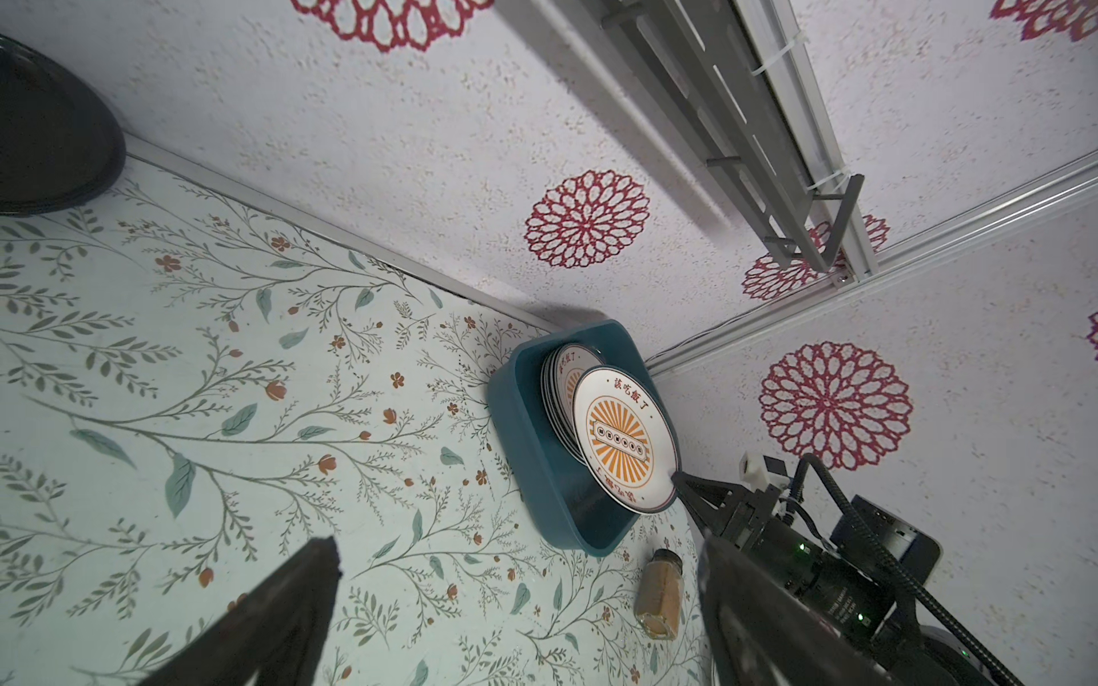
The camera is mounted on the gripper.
Q1. Is the breadth of the spice jar smaller than 0.04 meters?
A1. No

